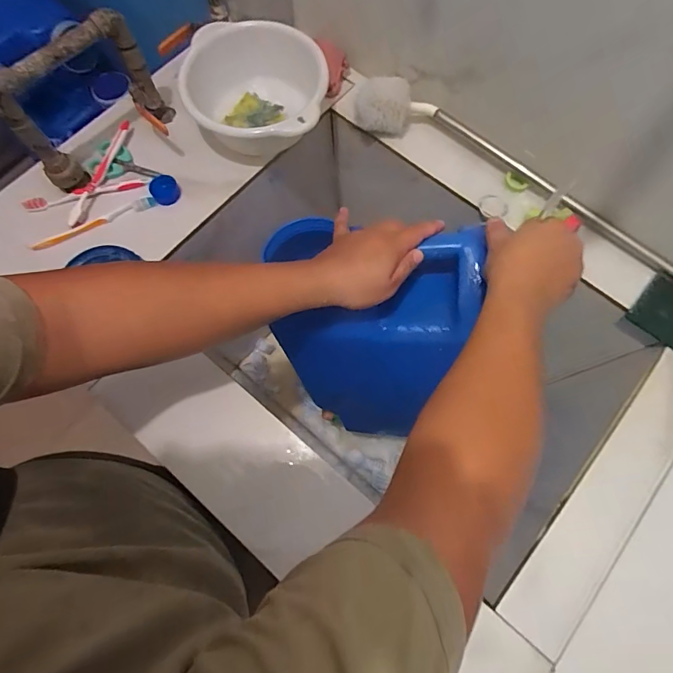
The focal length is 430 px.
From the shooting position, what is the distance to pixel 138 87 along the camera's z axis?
0.599 metres

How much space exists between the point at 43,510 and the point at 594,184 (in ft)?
2.265

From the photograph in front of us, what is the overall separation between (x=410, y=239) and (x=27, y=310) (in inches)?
13.97

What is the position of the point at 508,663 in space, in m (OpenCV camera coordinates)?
(0.178, 0.338, 0.442)

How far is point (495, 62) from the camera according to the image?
553mm

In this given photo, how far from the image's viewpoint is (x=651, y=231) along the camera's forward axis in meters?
0.558

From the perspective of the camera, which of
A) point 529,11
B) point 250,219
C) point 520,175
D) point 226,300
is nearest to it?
point 226,300

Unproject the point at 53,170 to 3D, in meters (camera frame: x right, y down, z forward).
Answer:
(-0.391, -0.229, 0.593)

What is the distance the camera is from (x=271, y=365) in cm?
98.4

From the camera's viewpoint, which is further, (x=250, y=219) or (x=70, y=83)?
(x=70, y=83)

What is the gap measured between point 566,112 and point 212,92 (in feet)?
1.730

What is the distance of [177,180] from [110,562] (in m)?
0.523

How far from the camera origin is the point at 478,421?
27.7cm

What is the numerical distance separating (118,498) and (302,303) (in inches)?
9.65

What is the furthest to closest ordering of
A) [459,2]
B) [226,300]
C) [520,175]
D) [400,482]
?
1. [520,175]
2. [459,2]
3. [226,300]
4. [400,482]

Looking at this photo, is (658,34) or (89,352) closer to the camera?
(89,352)

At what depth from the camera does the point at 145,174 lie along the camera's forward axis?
2.092 feet

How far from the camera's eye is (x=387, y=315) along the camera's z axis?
51.3 cm

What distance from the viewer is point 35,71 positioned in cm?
49.3

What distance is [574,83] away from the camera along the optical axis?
49.6 cm

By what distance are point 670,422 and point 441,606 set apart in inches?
17.94

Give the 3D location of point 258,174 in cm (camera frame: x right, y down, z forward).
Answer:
(-11.9, -24.5, 65.0)
